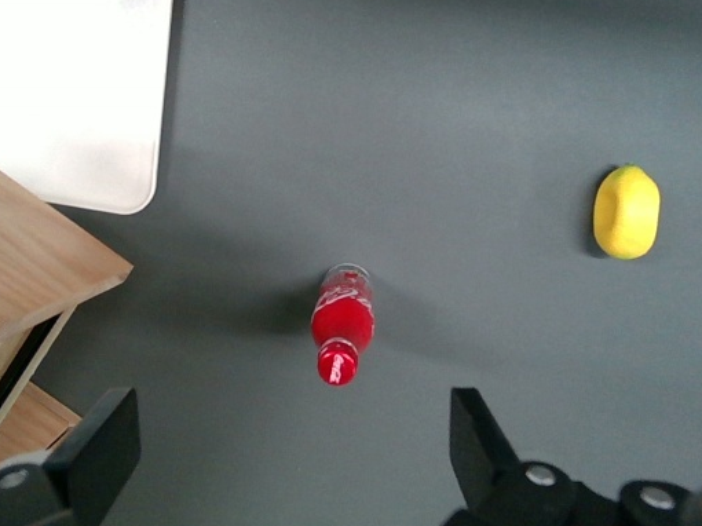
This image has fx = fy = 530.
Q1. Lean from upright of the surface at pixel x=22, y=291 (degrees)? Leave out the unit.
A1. 4

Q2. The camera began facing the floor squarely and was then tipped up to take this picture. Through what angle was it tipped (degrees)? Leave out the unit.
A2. 14

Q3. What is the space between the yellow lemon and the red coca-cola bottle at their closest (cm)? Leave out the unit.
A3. 21

